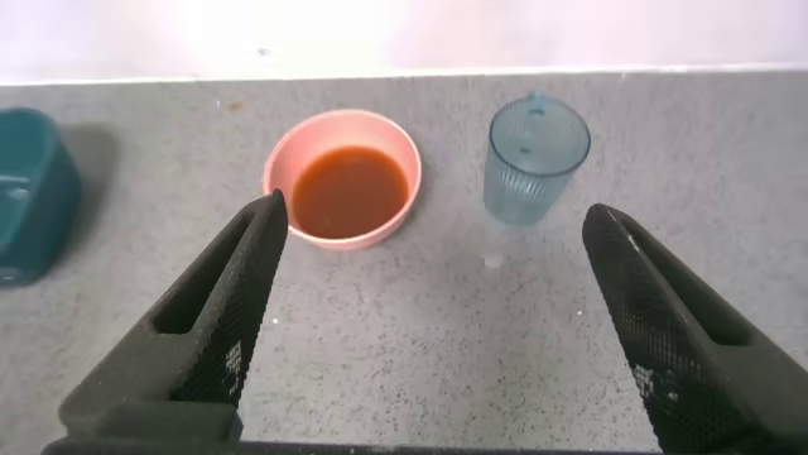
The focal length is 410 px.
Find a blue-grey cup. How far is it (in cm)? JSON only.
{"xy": [539, 140], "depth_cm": 39.0}
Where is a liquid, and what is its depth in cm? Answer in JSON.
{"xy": [351, 191], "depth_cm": 43.8}
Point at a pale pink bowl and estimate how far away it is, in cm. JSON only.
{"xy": [351, 127], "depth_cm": 42.9}
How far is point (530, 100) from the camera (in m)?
0.369
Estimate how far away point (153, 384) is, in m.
0.066
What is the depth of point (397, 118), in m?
0.506
